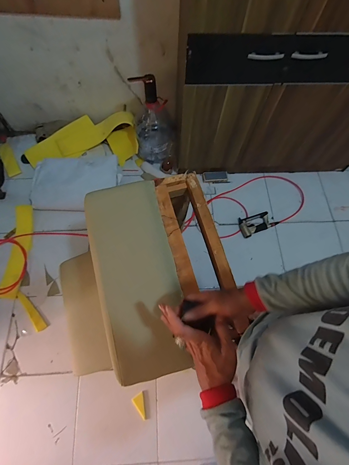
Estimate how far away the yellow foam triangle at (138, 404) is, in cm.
121.5
